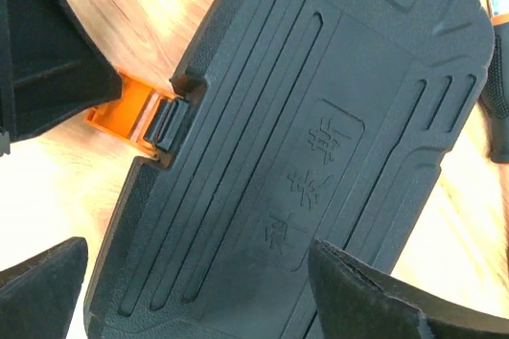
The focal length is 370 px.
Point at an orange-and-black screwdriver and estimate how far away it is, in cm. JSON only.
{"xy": [500, 96], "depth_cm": 24.1}
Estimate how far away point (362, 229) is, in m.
0.18
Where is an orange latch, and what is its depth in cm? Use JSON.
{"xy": [126, 118], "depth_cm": 20.5}
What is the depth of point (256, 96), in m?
0.16
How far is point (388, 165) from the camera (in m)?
0.18
